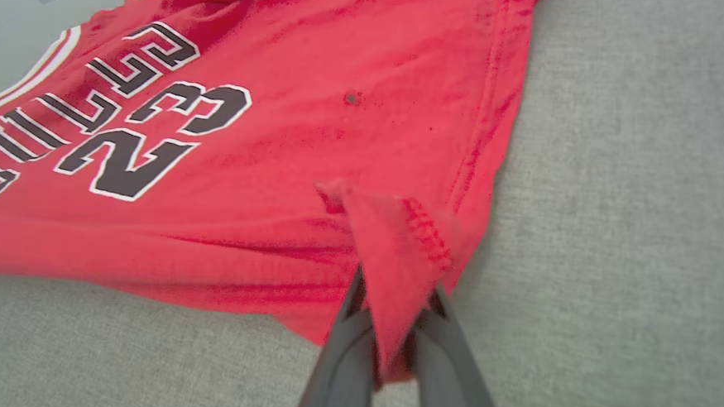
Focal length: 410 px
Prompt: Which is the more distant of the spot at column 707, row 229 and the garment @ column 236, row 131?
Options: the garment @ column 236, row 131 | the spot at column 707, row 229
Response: the garment @ column 236, row 131

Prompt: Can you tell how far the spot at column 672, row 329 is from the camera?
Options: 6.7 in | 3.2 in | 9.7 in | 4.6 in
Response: 4.6 in

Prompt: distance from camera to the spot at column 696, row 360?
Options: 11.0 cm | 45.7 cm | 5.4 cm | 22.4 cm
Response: 11.0 cm

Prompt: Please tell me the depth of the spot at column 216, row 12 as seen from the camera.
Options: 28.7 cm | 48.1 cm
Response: 28.7 cm

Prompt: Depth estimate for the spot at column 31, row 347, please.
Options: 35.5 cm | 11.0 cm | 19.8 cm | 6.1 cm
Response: 19.8 cm

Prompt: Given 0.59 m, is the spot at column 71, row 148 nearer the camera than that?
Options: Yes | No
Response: Yes

